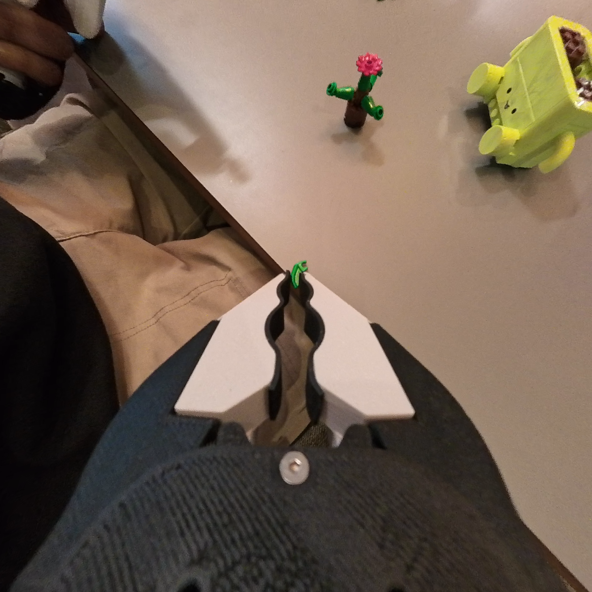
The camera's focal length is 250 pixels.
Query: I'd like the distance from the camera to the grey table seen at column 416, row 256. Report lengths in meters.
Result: 0.161 m
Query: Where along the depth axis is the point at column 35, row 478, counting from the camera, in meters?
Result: 0.135 m
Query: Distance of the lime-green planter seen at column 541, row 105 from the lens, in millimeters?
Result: 141 mm
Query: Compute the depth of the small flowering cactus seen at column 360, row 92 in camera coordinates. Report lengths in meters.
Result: 0.159 m
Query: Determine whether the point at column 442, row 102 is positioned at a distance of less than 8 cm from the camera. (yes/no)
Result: no
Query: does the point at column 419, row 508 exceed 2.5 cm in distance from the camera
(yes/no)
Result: yes
